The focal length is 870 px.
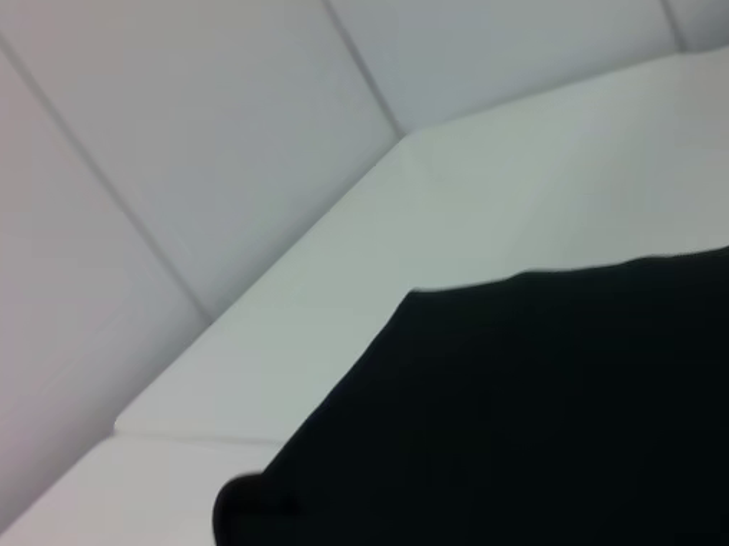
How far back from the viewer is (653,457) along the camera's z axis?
0.441 m

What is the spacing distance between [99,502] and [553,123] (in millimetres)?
583

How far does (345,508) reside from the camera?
0.543 m

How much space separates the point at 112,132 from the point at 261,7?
249mm

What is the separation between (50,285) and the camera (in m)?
0.878

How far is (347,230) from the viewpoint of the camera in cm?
99.8

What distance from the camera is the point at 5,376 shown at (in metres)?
0.849

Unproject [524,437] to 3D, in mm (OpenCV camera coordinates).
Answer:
(95, 98, 510)

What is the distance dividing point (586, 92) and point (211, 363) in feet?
1.630

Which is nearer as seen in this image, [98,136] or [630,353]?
[630,353]

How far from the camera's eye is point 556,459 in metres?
0.479

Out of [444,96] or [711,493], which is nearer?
[711,493]

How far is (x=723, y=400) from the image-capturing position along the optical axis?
1.475 ft

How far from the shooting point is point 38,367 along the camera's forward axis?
2.851 ft

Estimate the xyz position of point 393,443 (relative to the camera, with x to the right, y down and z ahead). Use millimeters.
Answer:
(20, 114, 576)

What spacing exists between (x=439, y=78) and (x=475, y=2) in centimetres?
12.0

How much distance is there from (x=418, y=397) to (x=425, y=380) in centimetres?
1.9

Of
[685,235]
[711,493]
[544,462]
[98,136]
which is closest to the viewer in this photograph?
[711,493]

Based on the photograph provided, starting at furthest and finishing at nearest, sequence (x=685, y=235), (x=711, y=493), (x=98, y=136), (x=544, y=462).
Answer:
(x=98, y=136) → (x=685, y=235) → (x=544, y=462) → (x=711, y=493)

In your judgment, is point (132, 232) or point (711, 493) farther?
point (132, 232)

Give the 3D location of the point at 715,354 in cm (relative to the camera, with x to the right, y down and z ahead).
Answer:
(19.8, 4.6, 48.3)

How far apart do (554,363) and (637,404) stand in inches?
3.29

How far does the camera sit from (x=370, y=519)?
0.520 metres
